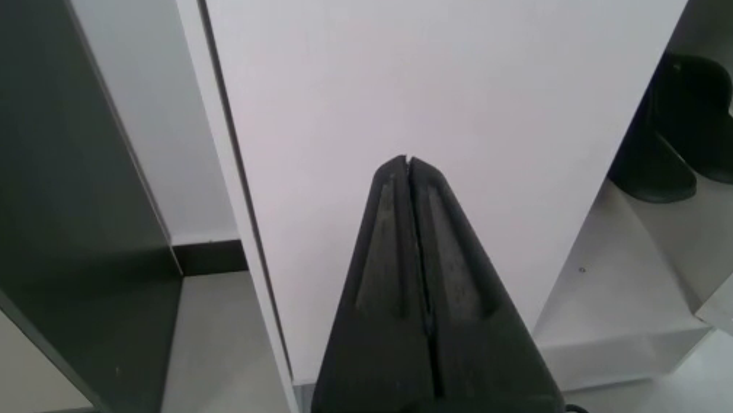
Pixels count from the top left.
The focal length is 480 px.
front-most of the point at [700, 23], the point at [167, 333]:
point at [700, 23]
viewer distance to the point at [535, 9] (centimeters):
26.1
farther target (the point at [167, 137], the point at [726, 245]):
point at [167, 137]
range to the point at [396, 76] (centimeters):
27.8
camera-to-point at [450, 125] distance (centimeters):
30.8
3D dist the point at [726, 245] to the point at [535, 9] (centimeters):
44.0
